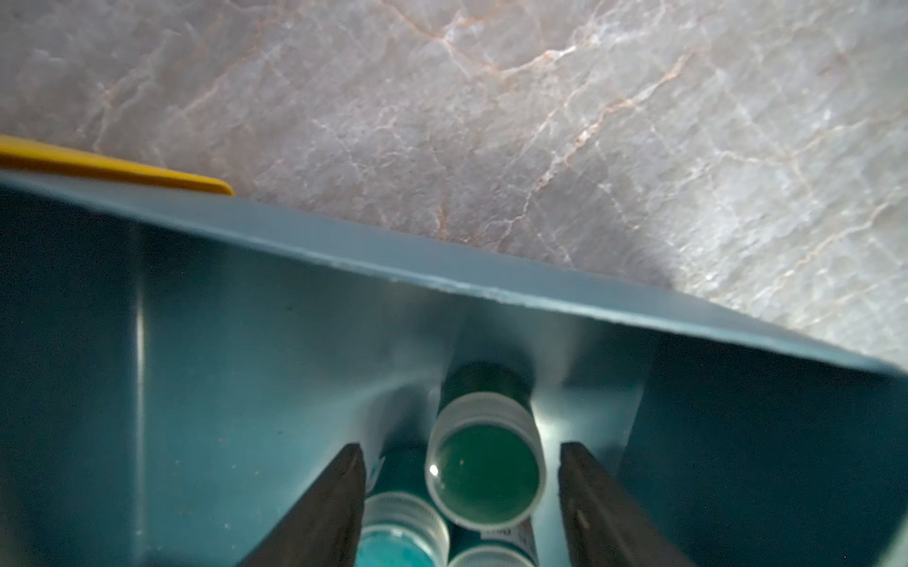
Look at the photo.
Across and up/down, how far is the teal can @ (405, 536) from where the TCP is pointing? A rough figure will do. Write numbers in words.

Left: fifteen millimetres / down: sixteen millimetres.

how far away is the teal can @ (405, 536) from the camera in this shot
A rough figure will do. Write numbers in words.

Ninety-three millimetres.

